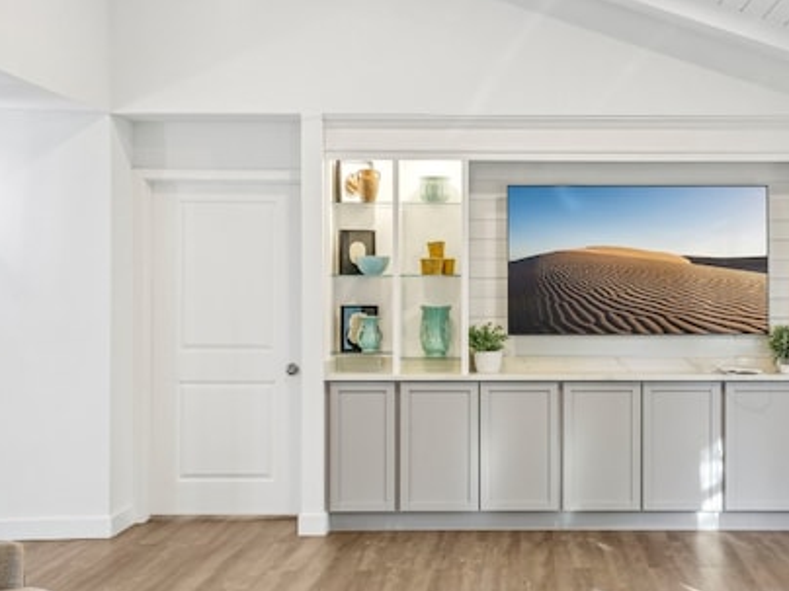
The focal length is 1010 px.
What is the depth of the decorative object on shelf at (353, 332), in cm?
610.9
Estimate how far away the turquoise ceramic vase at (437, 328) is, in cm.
609.4
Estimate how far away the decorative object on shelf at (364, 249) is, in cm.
614.5
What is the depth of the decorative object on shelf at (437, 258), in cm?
611.7
